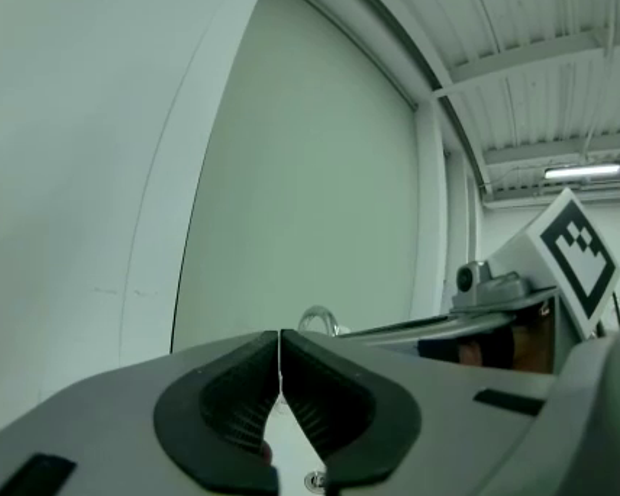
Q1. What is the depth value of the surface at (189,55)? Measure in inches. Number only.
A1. 13.0

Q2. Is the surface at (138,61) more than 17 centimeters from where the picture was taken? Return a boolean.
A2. true

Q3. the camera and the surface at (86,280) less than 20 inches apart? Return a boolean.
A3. true

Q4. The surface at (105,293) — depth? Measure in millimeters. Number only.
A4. 271

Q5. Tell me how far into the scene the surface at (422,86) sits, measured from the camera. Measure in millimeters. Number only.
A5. 1395

